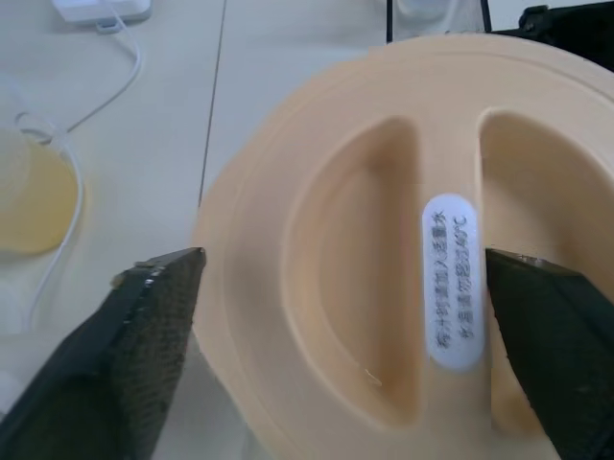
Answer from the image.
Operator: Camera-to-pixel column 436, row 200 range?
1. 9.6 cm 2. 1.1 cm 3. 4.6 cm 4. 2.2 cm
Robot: 1.
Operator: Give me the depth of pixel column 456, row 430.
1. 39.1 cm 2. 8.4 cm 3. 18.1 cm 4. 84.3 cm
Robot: 2.
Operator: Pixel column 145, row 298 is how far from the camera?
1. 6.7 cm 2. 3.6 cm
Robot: 1.
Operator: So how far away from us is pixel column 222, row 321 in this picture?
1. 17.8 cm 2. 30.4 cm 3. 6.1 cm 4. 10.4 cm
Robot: 4.
